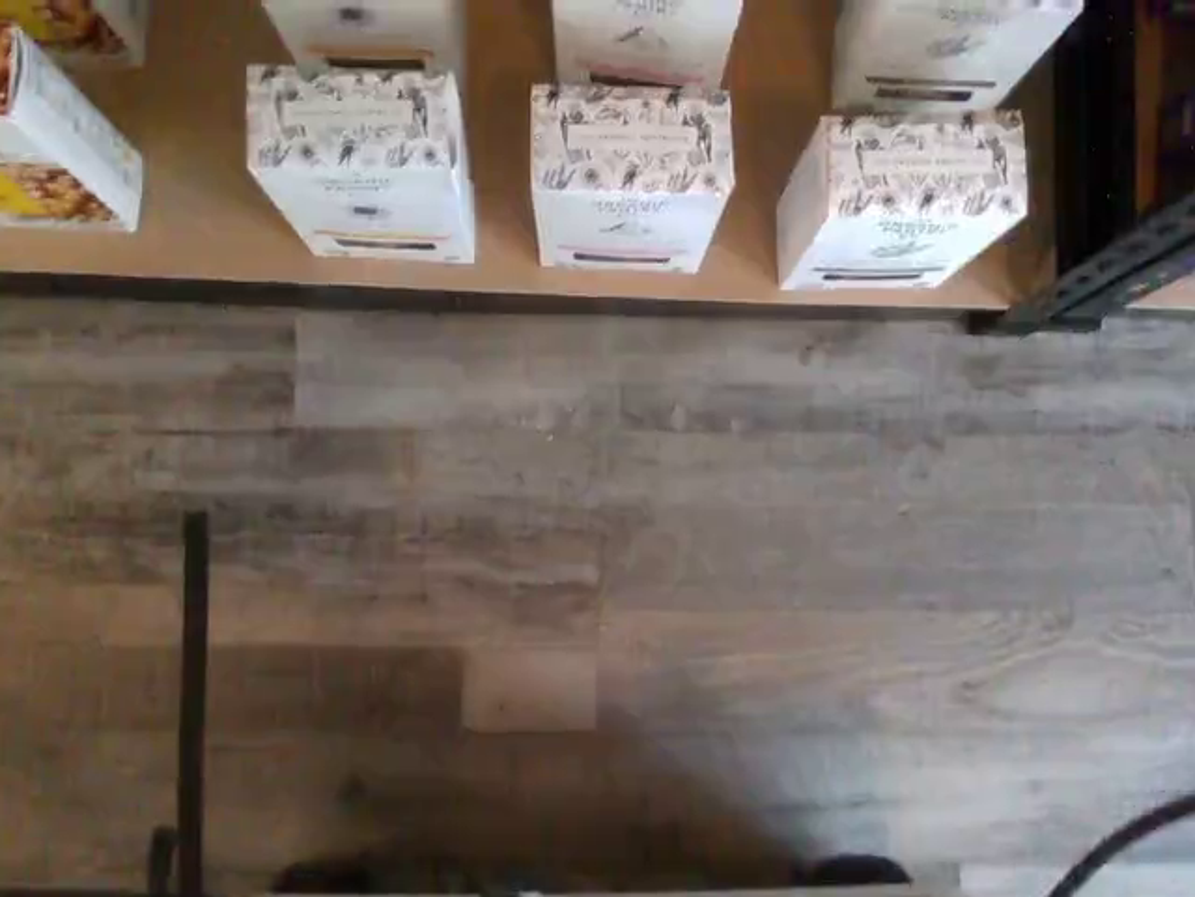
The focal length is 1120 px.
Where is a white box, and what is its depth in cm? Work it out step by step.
Location: (632, 163)
Endpoints: (533, 179), (732, 179)
Span in the image = 732 - 533 = 199 px
True span ≈ 12.0 cm
Distance = focal length × true span / span in the image = 1120 × 12.0 / 199 = 67.5 cm
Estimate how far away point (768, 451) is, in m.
0.916
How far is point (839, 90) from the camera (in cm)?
84.6
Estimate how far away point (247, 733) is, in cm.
87.7
